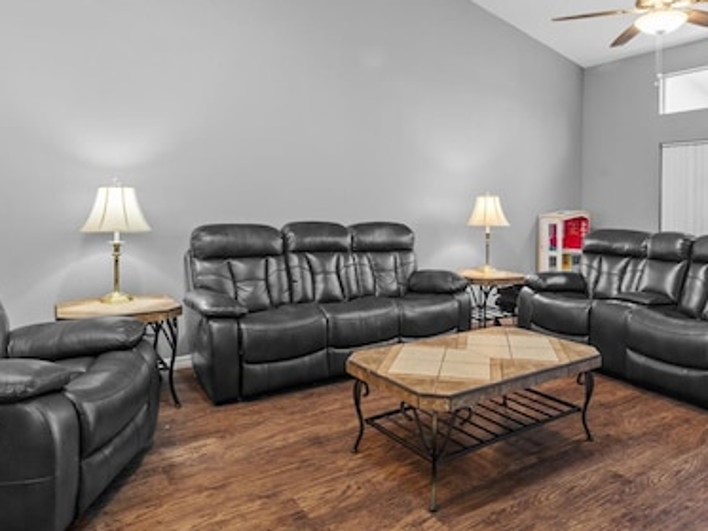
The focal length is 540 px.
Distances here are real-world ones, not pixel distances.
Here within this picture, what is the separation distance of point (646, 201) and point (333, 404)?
4334 millimetres

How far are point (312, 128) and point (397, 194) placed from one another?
1.05 m

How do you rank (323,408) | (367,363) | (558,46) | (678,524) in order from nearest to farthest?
(678,524) < (367,363) < (323,408) < (558,46)

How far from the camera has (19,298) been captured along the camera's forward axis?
3.80 meters

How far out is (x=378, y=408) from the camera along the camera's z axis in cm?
333

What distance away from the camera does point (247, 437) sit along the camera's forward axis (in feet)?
9.93

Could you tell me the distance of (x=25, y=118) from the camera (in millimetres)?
3693

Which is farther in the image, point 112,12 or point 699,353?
point 112,12

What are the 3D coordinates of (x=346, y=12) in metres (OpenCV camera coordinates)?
(-0.05, -2.25, 4.70)

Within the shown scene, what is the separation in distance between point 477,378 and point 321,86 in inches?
125

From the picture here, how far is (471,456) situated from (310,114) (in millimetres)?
3113

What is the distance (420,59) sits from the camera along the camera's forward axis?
202 inches

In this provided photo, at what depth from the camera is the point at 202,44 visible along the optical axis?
13.7ft

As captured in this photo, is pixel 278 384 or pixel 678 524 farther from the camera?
pixel 278 384

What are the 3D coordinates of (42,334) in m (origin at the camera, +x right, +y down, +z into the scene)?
(-1.48, 0.32, 2.81)

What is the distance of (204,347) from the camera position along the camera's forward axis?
3538 mm

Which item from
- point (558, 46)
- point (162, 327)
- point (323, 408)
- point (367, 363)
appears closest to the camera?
point (367, 363)

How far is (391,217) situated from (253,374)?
2227mm

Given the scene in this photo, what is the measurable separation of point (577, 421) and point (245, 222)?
9.39ft

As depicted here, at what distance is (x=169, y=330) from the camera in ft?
13.0

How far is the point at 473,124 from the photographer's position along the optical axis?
5514 millimetres

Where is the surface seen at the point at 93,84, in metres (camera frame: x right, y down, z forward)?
(-1.77, -1.26, 3.85)
